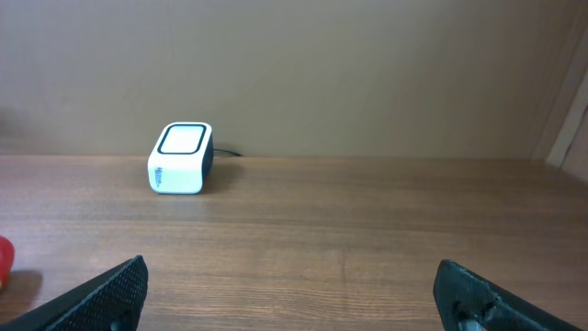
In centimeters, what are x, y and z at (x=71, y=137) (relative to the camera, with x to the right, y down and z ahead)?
(-46.7, -5.7, 62.6)

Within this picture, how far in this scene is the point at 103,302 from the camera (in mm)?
73

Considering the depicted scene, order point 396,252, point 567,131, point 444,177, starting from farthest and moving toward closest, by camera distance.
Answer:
point 567,131 > point 444,177 > point 396,252

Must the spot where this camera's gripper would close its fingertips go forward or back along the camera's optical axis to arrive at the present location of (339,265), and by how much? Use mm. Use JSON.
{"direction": "forward", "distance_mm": 258}

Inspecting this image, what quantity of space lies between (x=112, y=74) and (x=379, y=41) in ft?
1.682

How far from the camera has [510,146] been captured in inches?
25.06

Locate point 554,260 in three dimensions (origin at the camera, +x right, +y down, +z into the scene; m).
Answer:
(0.325, 0.119, 0.365)

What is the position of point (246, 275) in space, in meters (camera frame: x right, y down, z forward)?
(-0.050, 0.125, 0.336)

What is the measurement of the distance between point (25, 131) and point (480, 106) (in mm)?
944

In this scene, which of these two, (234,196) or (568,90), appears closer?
(234,196)

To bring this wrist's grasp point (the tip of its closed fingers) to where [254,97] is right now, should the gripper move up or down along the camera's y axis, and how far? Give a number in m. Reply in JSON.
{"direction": "up", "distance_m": 0.168}

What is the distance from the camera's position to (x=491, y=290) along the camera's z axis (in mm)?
71

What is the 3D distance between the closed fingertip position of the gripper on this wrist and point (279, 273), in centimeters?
26.1

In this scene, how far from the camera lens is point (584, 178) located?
57.2 cm

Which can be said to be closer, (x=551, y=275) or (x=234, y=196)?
(x=551, y=275)

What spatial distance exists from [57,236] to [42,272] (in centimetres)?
7.0

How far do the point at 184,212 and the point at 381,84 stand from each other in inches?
16.89

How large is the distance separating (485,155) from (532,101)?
13.4 cm

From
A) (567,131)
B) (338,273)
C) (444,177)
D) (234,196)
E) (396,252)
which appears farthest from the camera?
(567,131)

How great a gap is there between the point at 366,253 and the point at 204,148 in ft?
1.004

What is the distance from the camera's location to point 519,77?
0.575 m

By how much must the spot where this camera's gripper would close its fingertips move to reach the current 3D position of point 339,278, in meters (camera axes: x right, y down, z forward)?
(0.054, 0.093, 0.240)

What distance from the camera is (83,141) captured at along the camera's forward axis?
2.068ft

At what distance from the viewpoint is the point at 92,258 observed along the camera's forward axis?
14.05 inches

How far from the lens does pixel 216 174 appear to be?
564 mm

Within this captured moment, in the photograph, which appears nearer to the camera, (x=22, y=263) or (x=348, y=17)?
(x=22, y=263)

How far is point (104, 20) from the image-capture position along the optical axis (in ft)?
1.742
